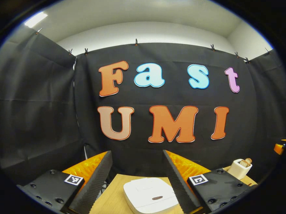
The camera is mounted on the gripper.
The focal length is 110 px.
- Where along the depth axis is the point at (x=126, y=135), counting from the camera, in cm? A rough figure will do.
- 80 centimeters.
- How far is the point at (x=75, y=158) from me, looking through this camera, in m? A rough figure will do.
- 0.67 meters.
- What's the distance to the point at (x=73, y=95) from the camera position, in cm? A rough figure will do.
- 85 centimeters.
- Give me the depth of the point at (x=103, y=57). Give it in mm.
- 870 millimeters.
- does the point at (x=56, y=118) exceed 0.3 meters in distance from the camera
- Yes.
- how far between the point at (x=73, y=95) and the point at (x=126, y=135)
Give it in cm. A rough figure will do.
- 67 centimeters.
